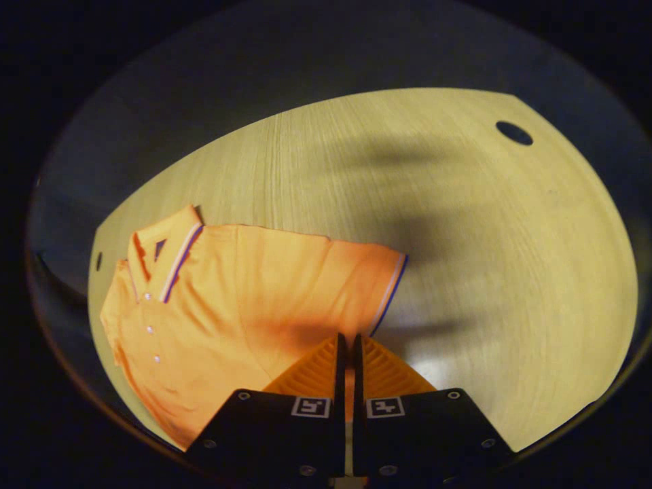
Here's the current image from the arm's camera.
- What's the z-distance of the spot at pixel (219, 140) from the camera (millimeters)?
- 290 millimeters from the camera.
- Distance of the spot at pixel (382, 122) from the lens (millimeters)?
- Maybe 218 millimeters.
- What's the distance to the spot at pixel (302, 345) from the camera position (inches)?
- Roughly 5.6 inches from the viewpoint.
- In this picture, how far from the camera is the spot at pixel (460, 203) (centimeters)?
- About 15.8 centimeters.
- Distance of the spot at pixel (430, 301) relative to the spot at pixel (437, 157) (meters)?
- Roughly 0.156 meters.
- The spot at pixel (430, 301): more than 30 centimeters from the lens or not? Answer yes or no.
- No
